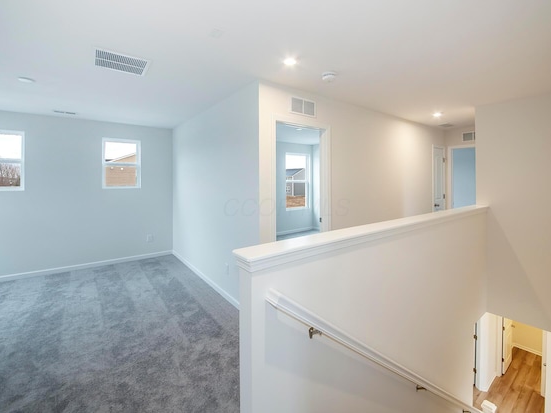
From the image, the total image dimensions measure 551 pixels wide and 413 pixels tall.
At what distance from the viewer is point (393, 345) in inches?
89.3

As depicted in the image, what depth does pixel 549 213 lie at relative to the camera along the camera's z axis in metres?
3.39

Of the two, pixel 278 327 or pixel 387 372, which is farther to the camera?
pixel 387 372

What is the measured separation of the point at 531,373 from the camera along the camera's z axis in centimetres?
580

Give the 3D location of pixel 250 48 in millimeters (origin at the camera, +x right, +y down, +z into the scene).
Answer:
(-210, -1359, 2353)

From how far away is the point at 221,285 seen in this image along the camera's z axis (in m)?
3.96

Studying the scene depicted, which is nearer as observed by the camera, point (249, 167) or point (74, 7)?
point (74, 7)

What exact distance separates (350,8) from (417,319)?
2654 mm

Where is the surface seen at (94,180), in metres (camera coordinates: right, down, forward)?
(-3.36, -0.48, 5.21)

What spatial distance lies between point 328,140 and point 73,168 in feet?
14.9

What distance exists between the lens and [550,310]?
11.2ft

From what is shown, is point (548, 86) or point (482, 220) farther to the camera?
point (482, 220)

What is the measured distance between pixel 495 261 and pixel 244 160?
12.6 feet

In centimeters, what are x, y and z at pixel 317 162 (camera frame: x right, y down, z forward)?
(126, -130, 803)

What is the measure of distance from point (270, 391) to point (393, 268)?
54.3 inches

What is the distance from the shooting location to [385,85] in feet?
10.4

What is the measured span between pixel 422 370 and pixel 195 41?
3.74 m

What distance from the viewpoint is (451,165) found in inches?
226

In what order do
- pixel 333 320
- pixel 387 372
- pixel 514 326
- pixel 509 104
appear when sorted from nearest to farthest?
pixel 333 320
pixel 387 372
pixel 509 104
pixel 514 326

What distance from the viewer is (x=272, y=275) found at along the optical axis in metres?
1.40

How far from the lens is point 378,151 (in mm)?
4396

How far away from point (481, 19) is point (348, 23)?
3.11 ft

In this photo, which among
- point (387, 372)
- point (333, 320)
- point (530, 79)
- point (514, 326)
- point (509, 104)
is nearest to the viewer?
point (333, 320)
